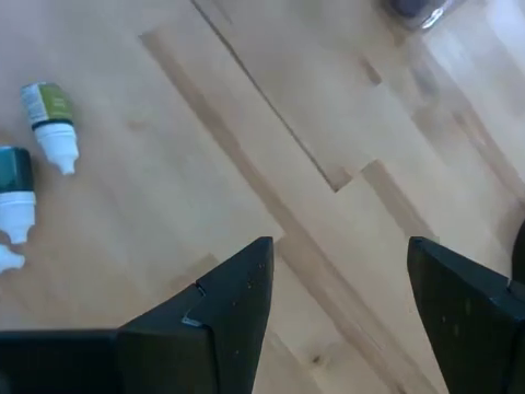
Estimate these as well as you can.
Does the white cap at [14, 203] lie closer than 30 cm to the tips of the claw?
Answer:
yes
